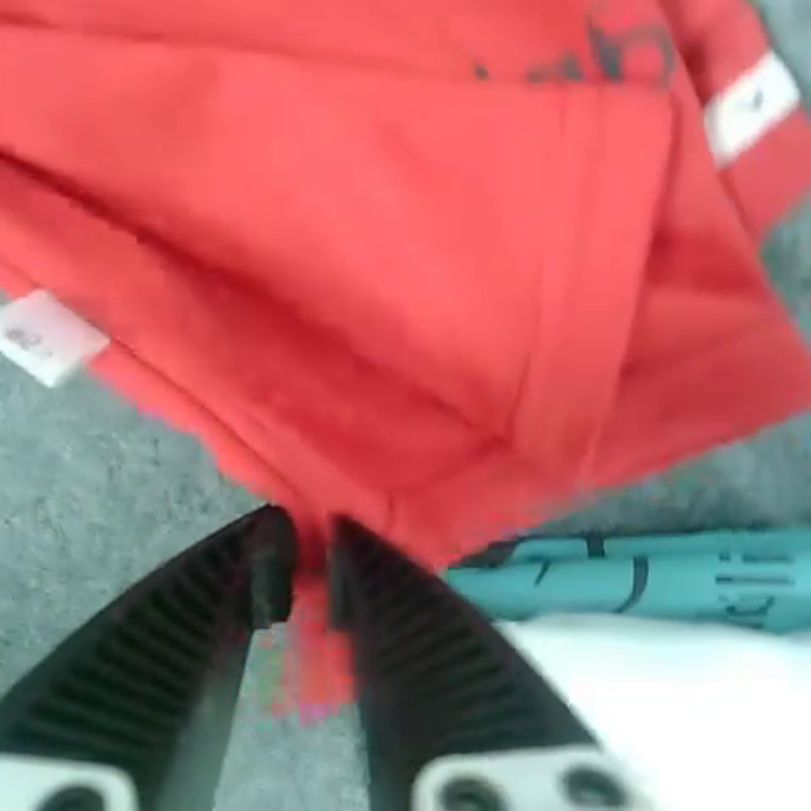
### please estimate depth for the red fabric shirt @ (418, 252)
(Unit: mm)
About 161mm

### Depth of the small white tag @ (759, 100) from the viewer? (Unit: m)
About 0.148m

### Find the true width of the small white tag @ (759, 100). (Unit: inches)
About 0.5in

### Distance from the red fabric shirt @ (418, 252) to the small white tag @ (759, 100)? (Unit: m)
About 0.071m

